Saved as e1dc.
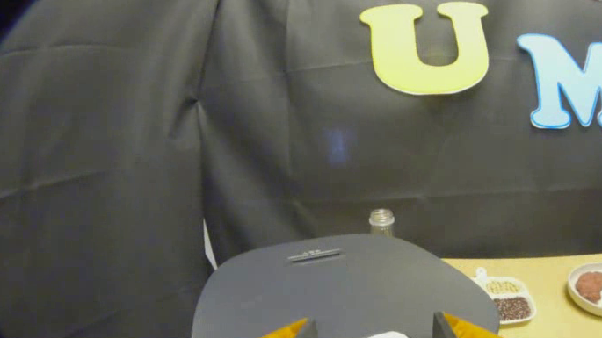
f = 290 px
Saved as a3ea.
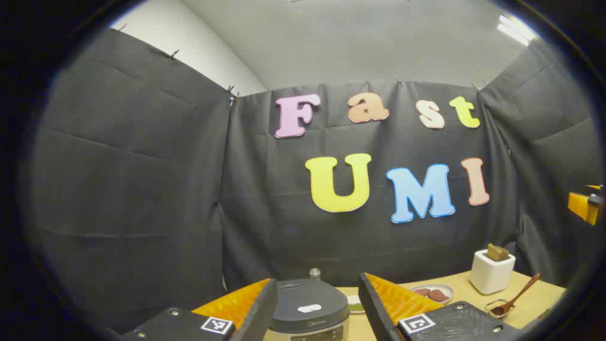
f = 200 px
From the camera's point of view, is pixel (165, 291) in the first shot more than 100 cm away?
No
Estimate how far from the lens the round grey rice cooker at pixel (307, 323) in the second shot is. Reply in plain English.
It's 24 cm away.
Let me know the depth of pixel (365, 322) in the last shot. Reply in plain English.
Roughly 42 cm from the viewpoint.
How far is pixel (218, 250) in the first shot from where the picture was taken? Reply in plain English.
91 cm.
